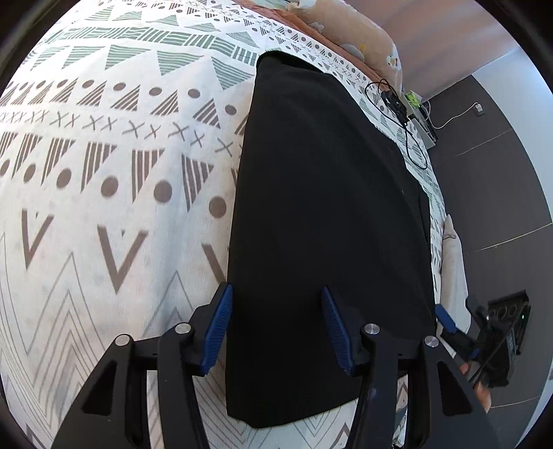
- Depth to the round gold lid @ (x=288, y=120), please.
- Can't see any round gold lid.
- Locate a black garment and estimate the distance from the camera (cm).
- (x=328, y=225), 14.3 cm
